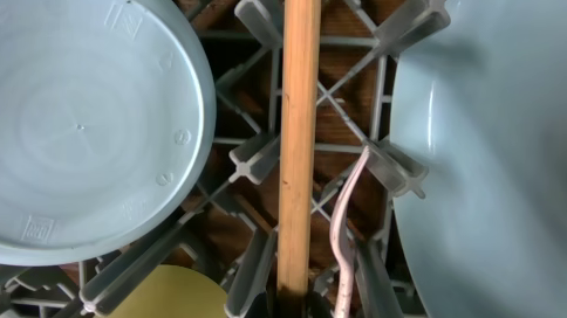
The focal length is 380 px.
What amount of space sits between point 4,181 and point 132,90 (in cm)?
4.4

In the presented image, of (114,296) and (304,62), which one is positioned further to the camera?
(114,296)

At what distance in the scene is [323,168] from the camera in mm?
198

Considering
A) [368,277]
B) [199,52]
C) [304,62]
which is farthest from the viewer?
[368,277]

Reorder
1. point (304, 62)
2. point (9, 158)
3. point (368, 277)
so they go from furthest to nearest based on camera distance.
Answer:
point (368, 277) → point (9, 158) → point (304, 62)

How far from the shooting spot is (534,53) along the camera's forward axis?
130mm

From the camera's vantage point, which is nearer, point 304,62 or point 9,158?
point 304,62

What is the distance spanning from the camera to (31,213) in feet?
0.367

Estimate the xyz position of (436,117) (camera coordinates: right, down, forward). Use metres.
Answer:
(0.071, -0.019, 0.176)

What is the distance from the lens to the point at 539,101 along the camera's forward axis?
128mm

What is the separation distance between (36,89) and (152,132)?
3.5cm

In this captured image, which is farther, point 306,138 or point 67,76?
point 67,76

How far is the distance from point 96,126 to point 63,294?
15.5 centimetres

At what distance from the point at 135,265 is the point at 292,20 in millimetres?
122

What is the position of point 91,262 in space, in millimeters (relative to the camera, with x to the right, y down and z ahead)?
(-109, 59, 215)

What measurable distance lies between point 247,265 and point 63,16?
0.353 feet

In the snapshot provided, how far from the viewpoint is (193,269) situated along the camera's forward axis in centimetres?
19.8

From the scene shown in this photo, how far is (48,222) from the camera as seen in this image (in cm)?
11.5

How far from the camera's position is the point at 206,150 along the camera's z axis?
144 millimetres

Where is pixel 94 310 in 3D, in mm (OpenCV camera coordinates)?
(-65, 52, 128)

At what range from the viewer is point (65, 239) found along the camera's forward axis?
0.120m

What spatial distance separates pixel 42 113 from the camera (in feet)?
0.352

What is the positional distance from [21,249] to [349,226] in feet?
0.478
